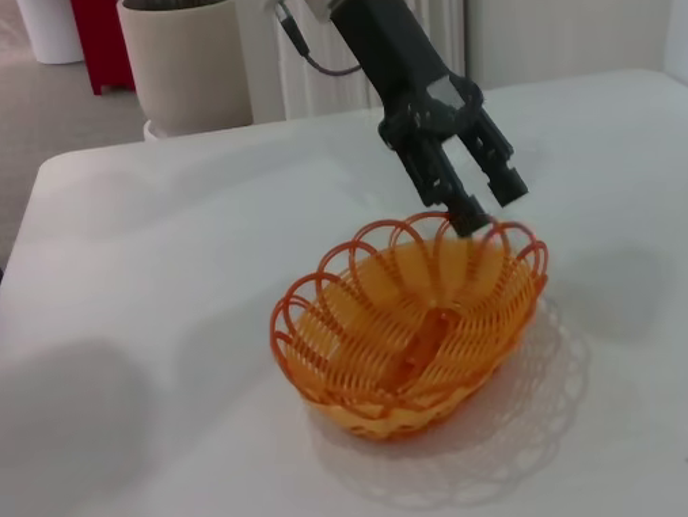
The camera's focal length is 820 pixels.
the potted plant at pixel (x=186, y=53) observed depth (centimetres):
222.6
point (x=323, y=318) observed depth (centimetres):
45.8
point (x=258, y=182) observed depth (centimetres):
66.4
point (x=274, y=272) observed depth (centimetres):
53.7
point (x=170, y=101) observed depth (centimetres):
229.9
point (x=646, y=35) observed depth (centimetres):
110.4
